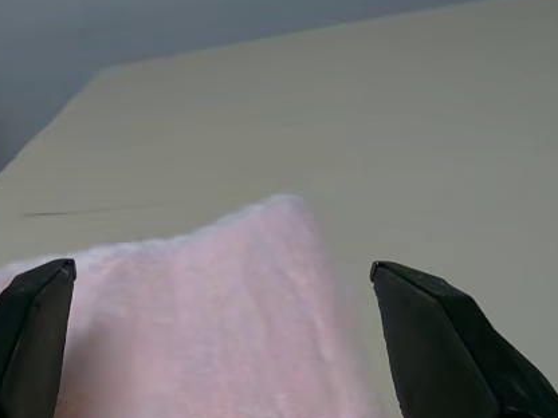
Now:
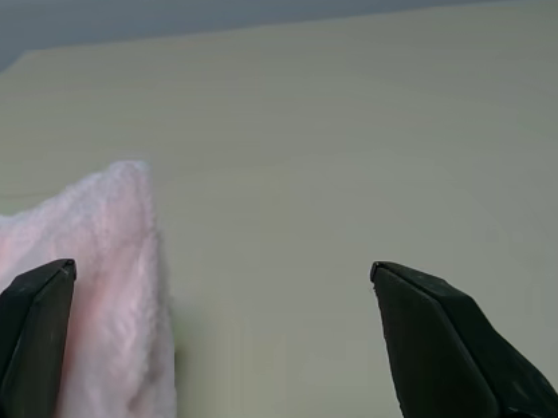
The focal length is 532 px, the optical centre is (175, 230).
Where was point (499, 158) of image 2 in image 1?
out of view
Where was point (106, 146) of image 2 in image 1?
[190, 159]
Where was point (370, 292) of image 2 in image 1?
hidden
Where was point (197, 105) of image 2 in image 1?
[278, 112]
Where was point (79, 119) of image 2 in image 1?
[161, 133]
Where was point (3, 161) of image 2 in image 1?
[92, 178]
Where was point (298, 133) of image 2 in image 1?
[386, 137]
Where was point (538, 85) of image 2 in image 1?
out of view
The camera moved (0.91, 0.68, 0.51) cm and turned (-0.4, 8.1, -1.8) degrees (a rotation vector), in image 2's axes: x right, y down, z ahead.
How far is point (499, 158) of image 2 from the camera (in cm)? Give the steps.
Match in image 1: out of view, so can't triangulate
Estimated depth ≈ 36.3 cm
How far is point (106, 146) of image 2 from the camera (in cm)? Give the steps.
Match in image 1: (190, 159)
Lens distortion: small
Without the rotation = (190, 159) rotated by (0.4, -8.1, 1.8) degrees = (117, 154)
Shift in x = 117 - 106 = 11 px
Pixels from centre = 117 - 175 = -58 px
Depth = (focal length × move right - pixels from centre × move ahead) / shift = (532 × 0.91 - (-58) × 0.51) / 11 = (484.12 - (-29.58)) / 11 = 513.7 / 11 = 46.7 cm
